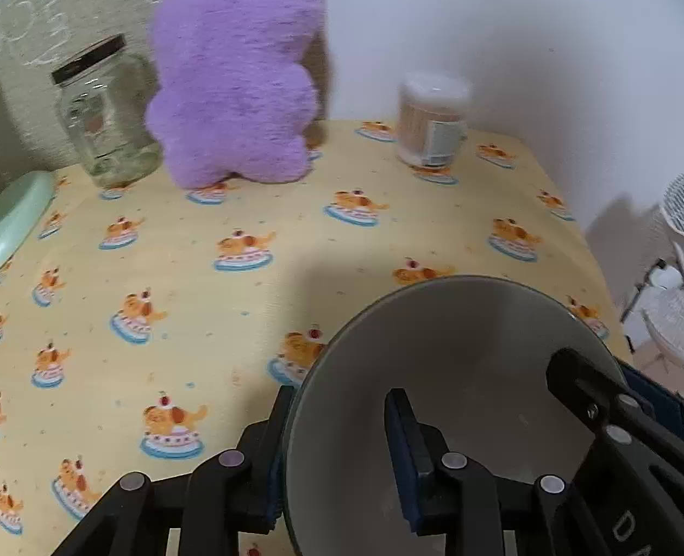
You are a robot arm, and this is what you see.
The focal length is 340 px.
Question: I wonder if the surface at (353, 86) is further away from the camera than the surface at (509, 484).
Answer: yes

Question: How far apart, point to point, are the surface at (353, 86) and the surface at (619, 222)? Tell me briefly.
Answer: Straight line: 48.5 cm.

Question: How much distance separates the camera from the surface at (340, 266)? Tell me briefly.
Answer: Maybe 20.1 cm.

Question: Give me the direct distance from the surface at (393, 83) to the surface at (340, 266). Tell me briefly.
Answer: Approximately 21.2 cm.

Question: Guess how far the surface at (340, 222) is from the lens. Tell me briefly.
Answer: Depth: 22.3 cm.

